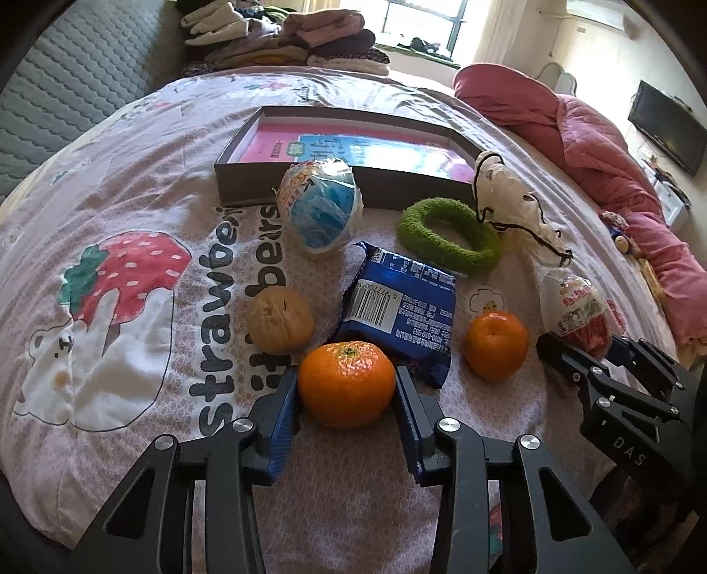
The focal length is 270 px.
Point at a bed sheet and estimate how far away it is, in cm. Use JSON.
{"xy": [132, 186], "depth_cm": 19.5}
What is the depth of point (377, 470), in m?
0.101
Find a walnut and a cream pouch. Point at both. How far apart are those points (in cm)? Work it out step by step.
Walnut: at (280, 319), depth ≈ 12.0 cm
Cream pouch: at (508, 199), depth ≈ 14.9 cm
Difference in the image plane ≈ 15.6 cm
Depth difference = 14.9 - 12.0 = 2.9 cm
Total distance = sqrt(difference in the image plane^2 + depth difference^2) = sqrt(15.6^2 + 2.9^2) = 15.9 cm
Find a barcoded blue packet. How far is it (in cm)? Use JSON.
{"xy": [397, 309], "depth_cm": 13.1}
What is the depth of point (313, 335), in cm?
13.7
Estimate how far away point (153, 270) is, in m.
0.137
